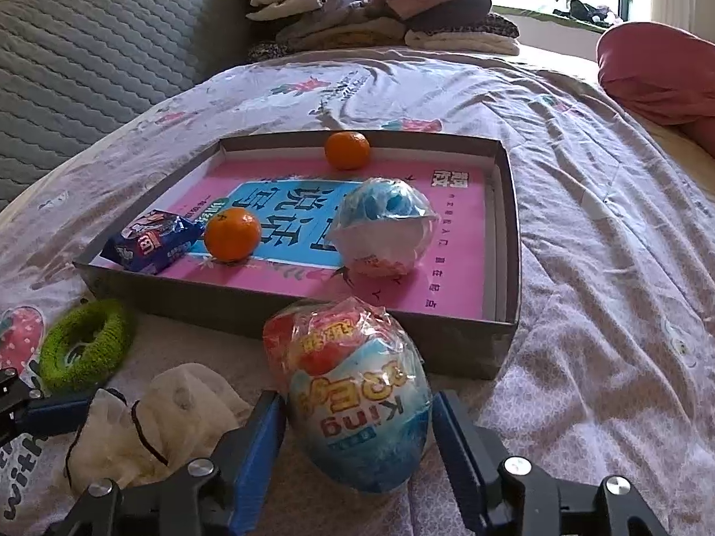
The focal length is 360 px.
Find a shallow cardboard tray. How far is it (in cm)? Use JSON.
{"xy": [503, 342], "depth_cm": 13.7}
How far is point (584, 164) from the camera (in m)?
0.296
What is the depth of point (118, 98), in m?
0.650
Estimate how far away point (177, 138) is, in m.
0.450
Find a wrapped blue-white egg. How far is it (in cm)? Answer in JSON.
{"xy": [386, 224], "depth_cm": 15.4}
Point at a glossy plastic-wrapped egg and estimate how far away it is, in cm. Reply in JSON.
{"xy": [358, 406], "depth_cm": 10.3}
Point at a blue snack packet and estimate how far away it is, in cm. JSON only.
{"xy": [153, 245], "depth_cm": 21.5}
